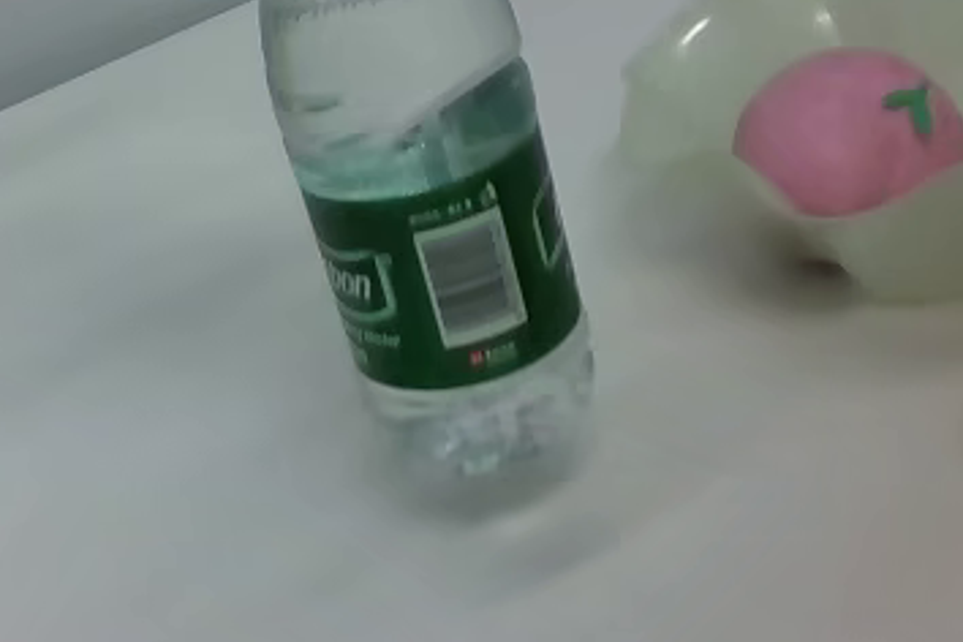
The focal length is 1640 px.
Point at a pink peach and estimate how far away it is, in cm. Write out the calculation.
Location: (852, 129)
Endpoints: (765, 179), (929, 82)
Size in the image = √((929 - 765)² + (179 - 82)²) = 191 px
True size ≈ 5.4 cm
Distance from the camera = focal length · true size / size in the image = 1640 · 5.4 / 191 = 46.4 cm
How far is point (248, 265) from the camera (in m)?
0.640
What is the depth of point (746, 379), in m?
0.479
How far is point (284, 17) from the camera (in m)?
0.381
